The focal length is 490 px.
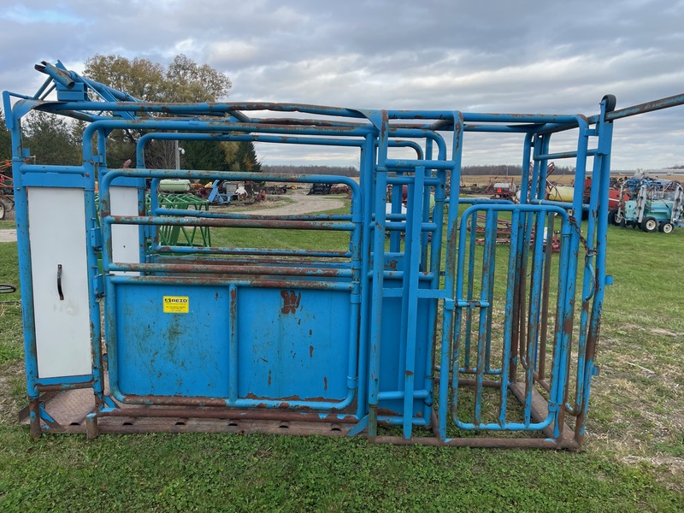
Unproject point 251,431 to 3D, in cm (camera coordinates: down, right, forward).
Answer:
(116, -60, 324)

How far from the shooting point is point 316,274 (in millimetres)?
3180

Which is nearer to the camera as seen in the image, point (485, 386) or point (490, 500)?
point (490, 500)

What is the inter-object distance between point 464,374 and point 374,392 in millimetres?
1638

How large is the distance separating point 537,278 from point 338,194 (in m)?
38.0

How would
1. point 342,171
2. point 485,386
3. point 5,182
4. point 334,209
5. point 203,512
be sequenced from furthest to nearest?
point 342,171 → point 334,209 → point 5,182 → point 485,386 → point 203,512

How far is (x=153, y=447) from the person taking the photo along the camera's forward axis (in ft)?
9.98

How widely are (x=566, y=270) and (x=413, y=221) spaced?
1021mm

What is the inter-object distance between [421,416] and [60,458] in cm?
230

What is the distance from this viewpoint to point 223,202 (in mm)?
24781

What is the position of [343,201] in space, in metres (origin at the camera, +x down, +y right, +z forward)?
(-3.54, 0.08, 31.39)

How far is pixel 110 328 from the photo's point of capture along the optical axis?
318 centimetres

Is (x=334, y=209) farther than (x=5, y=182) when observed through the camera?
Yes

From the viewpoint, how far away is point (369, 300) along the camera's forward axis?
321 centimetres

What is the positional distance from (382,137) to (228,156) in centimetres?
3211

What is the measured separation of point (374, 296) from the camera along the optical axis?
3.07 meters

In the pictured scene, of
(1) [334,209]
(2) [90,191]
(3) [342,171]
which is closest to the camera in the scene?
(2) [90,191]

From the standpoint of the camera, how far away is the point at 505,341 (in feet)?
10.8

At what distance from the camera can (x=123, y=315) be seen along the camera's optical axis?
10.5ft

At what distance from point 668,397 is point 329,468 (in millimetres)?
3053

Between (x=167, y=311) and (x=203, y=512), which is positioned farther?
(x=167, y=311)

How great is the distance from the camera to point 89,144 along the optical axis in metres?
3.06

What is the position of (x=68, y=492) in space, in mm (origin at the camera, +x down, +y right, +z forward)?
(1263, -1464, 2623)
